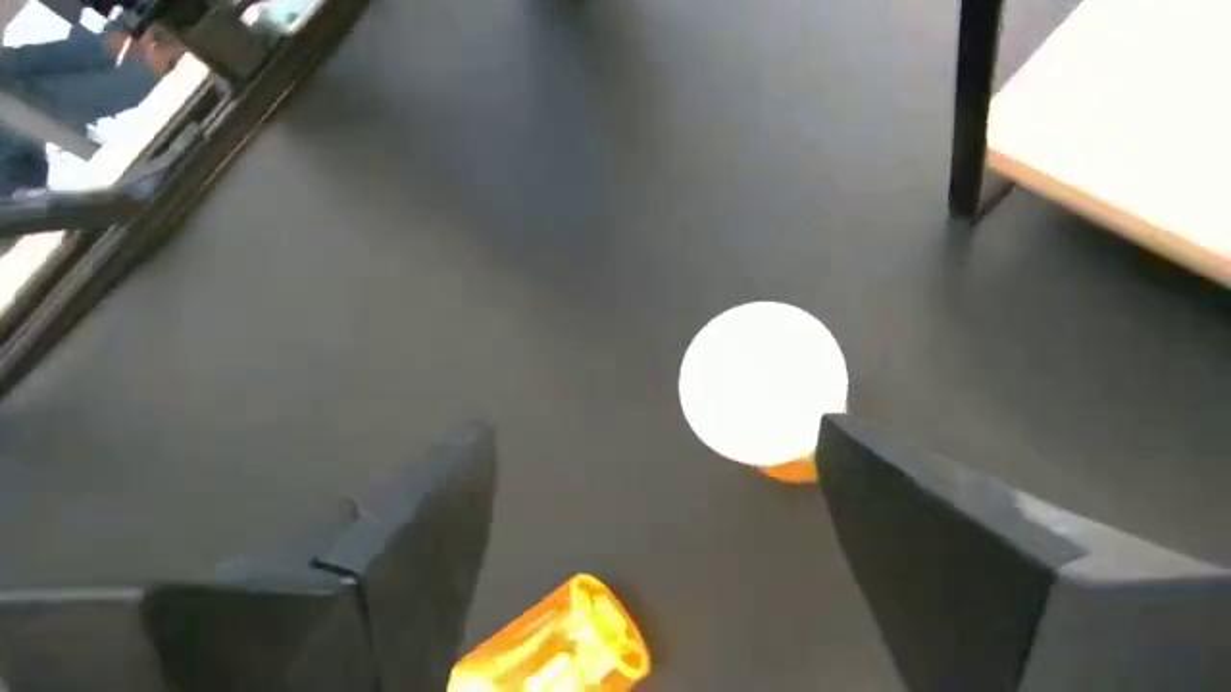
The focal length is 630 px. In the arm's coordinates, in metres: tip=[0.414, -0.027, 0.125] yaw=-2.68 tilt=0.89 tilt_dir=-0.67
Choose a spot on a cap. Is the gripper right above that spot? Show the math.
Cap: at (764, 381)
Spot straight below the gripper: (818, 532)
Offset right in the image ≈ 0.003 m
Offset up in the image ≈ 0.032 m
Image right, in the arm's axes = (cos(yaw), sin(yaw)) = (cos(-2.68), sin(-2.68)) = (-0.895, -0.445)
Image up, in the arm's axes = (-sin(yaw), cos(yaw)) = (0.445, -0.895)
Move = offset right × image right + offset up × image up = 0.003 × (-0.895, -0.445) + 0.032 × (0.445, -0.895) = (0.012, -0.030) m
New position = tip + move = (0.414, -0.027) + (0.012, -0.030) = (0.426, -0.057) m
Distance to move = √(0.012² + (-0.030)²) = 0.032 m
Lined up (within 0.02 m)? 0.032 ≥ 0.02, so no
